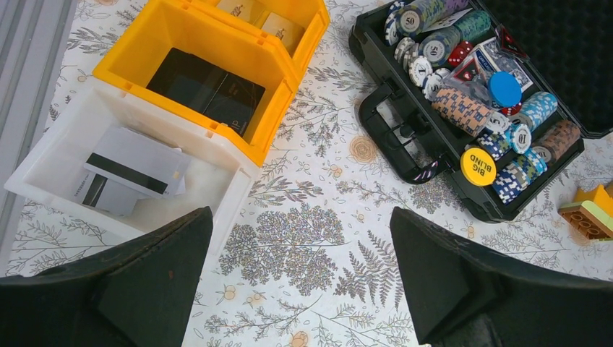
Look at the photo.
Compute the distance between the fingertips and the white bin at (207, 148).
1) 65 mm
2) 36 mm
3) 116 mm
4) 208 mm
4
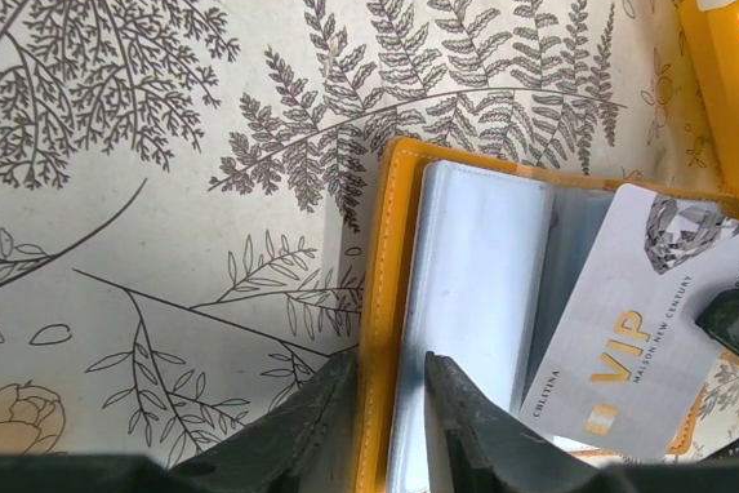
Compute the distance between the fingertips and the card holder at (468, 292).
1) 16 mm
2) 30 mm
2
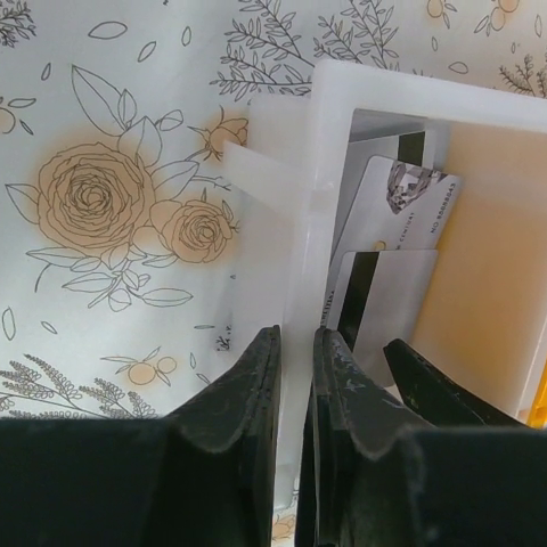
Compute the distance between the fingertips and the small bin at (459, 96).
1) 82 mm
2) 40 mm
1
